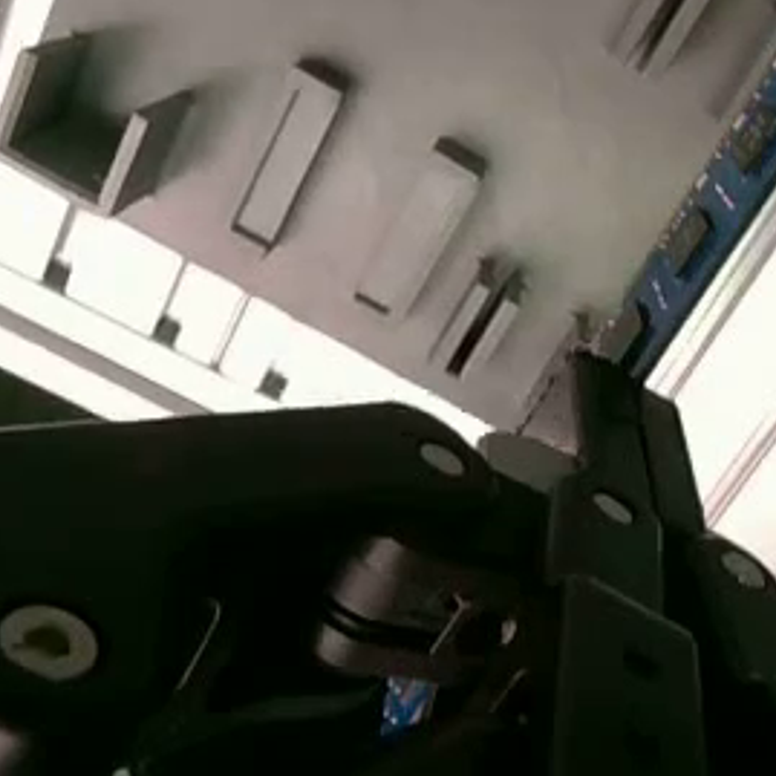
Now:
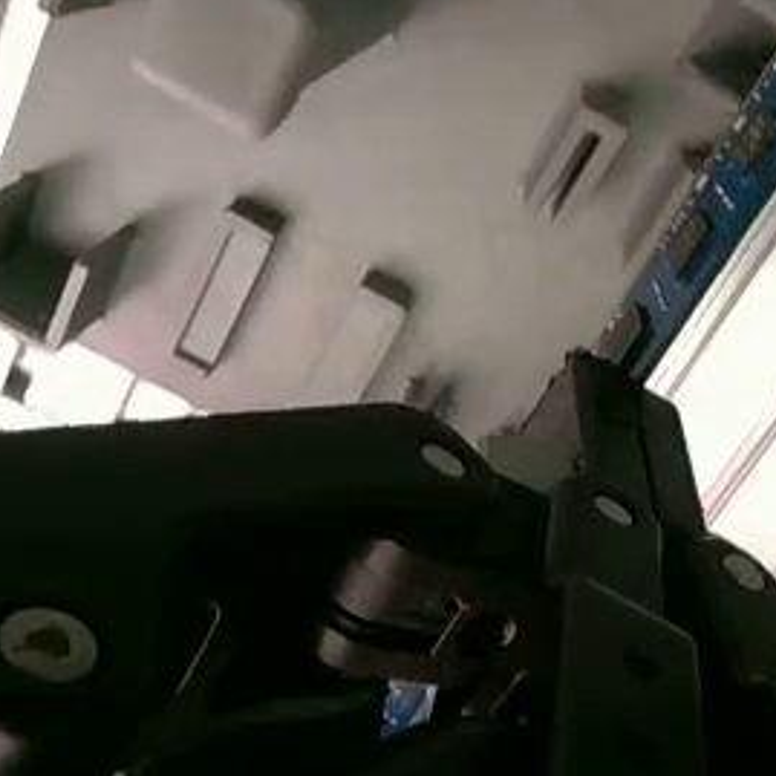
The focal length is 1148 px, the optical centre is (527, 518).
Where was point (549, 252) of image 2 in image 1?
[629, 120]
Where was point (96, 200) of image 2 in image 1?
[151, 59]
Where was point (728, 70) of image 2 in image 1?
out of view
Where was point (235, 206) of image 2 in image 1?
[301, 63]
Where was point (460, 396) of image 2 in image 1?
[531, 281]
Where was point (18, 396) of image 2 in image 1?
[59, 287]
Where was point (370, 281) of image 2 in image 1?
[442, 147]
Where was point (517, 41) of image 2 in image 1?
out of view
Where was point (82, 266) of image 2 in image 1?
[139, 121]
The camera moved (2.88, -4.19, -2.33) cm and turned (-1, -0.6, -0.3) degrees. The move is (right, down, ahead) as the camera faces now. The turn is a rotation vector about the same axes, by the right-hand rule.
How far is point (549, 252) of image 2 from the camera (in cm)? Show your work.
In image 1: (629, 120)
Lens distortion: small
With the camera's turn undone = (629, 120) rotated by (1, 0.6, 0.3) degrees = (644, 98)
Parallax in y = 98 - 252 = -154 px
Pixels from centre = 98 - 518 = -420 px
Depth = (focal length * move down - pixels from centre * move ahead) / parallax = (1148 * (-4.19) - (-420) * (-2.33)) / (-154) = (-4810.12 - 978.6) / (-154) = -5788.72 / (-154) = 37.6 cm
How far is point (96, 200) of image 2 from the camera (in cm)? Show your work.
In image 1: (151, 59)
Lens distortion: small
With the camera's turn undone = (151, 59) rotated by (1, 0.6, 0.3) degrees = (164, 35)
Parallax in y = 35 - 200 = -165 px
Pixels from centre = 35 - 518 = -483 px
Depth = (focal length * move down - pixels from centre * move ahead) / parallax = (1148 * (-4.19) - (-483) * (-2.33)) / (-165) = (-4810.12 - 1125.39) / (-165) = -5935.51 / (-165) = 36.0 cm
